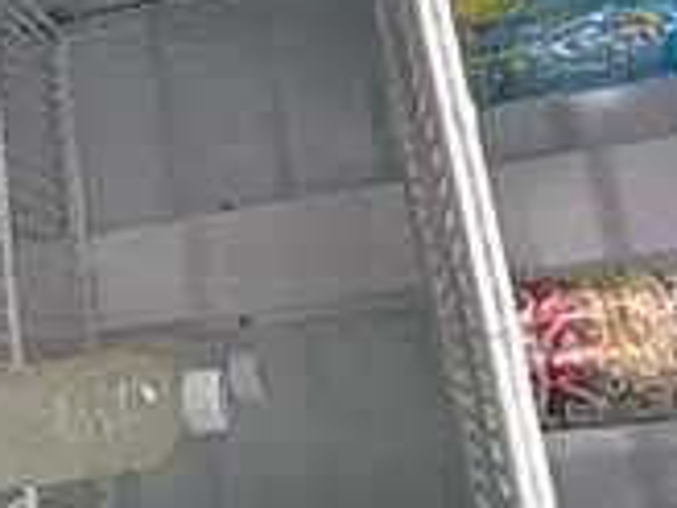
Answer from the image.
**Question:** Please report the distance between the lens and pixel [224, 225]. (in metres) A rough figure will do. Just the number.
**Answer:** 0.74

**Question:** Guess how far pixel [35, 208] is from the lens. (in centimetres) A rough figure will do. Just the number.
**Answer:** 72

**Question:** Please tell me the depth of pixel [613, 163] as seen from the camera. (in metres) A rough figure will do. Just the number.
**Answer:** 0.72

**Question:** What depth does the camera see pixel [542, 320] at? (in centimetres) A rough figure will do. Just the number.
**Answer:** 41

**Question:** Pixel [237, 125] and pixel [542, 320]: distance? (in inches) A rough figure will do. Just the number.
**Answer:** 16

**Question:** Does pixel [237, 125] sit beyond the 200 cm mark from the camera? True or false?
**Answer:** False

